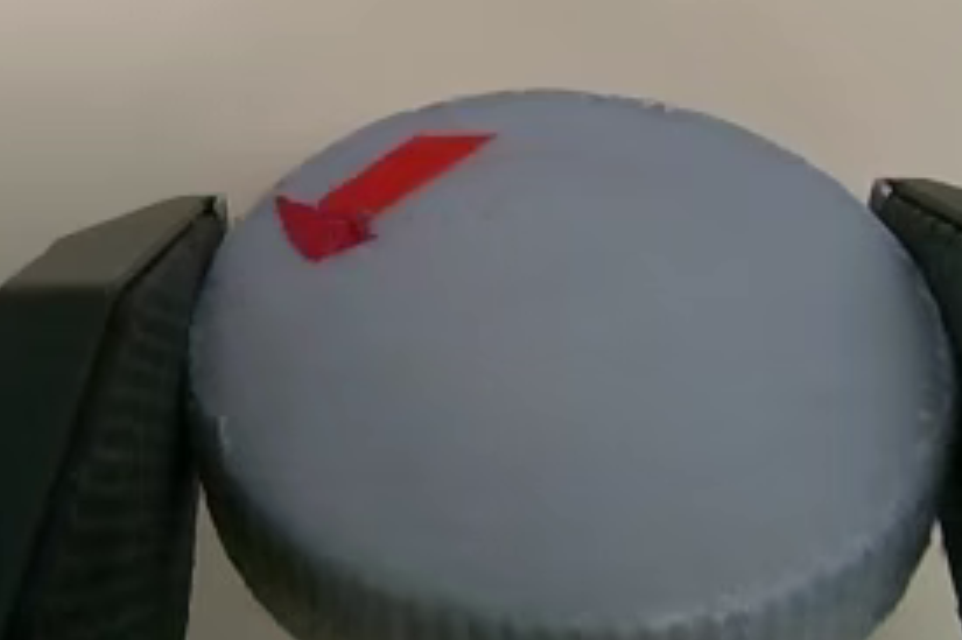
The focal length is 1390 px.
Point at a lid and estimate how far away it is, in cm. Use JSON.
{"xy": [571, 407], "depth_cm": 7.8}
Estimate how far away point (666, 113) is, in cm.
9.8
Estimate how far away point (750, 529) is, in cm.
7.2
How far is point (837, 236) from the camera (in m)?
0.09
